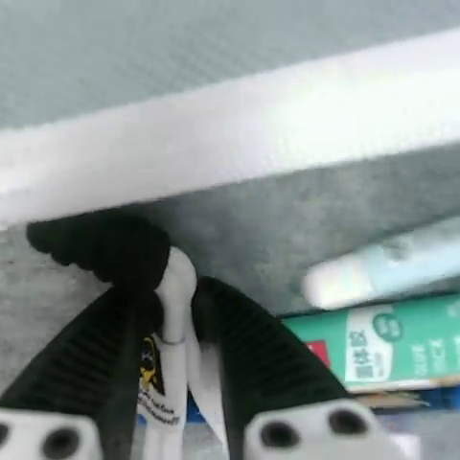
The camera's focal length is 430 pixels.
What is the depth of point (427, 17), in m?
0.078
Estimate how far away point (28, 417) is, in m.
0.073
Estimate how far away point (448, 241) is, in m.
0.096
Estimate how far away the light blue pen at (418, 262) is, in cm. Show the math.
Physical size ≈ 1.3 cm
Edge pixels: (408, 232), (426, 285)
Size in pixels = sqrt((426 - 408)^2 + (285 - 232)^2) = 56 px
Depth = focal length * physical size / size in pixels = 430 * 1.3 / 56 = 10.0 cm
